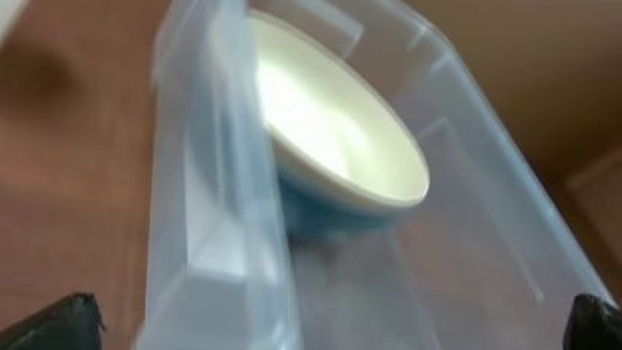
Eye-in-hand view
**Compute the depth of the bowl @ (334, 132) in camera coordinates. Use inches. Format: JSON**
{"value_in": 16.8}

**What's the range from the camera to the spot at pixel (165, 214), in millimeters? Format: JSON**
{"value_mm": 304}

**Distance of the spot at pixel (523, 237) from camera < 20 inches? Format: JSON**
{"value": true}

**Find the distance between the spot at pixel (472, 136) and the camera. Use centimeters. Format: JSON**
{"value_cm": 42.3}

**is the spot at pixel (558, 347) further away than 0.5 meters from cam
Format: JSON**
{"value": false}

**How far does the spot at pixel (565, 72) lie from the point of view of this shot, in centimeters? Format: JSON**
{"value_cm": 78.9}

